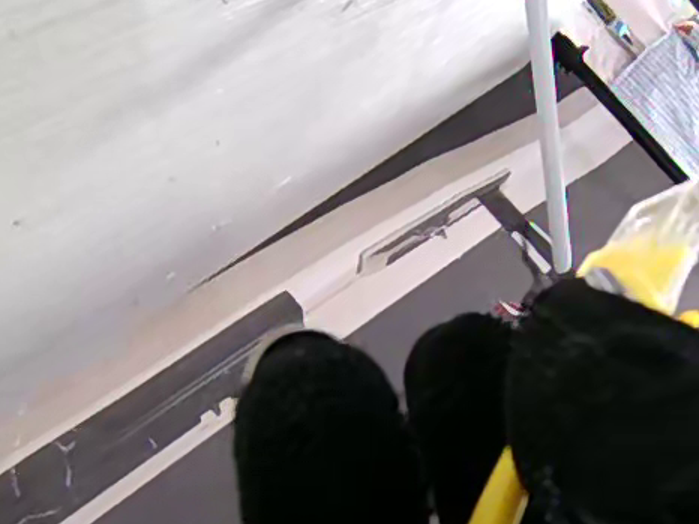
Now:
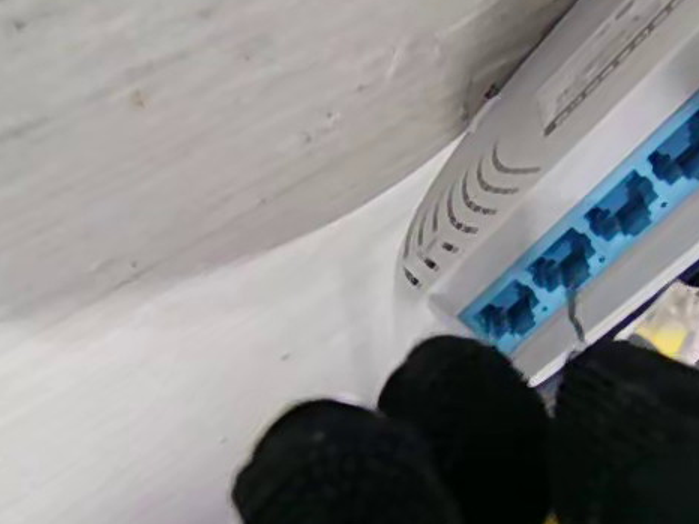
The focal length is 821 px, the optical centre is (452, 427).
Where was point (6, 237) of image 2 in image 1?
out of view
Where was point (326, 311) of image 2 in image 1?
[59, 179]
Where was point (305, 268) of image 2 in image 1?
[43, 122]
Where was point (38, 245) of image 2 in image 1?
out of view
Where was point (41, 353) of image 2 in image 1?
out of view
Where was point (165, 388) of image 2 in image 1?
out of view
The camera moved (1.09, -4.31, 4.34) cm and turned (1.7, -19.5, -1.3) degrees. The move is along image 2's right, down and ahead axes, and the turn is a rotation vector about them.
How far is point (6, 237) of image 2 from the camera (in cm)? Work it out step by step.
Same point in image 1: out of view, so can't triangulate
Depth by eye ≈ 15.0 cm
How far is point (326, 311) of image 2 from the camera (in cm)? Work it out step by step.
Same point in image 1: (59, 179)
Lens distortion: small
Corrected for the turn = (59, 179) rotated by (-1.7, 19.5, 1.3) degrees = (371, 222)
Shift in y = 222 − 311 = -89 px
Pixels from centre = 222 − 427 = -205 px
Depth = (focal length × move down − pixels from centre × move ahead) / shift = (821 × (-4.31) − (-205) × 4.34) / (-89) = (-3538.51 − (-889.7)) / (-89) = -2648.81 / (-89) = 29.8 cm
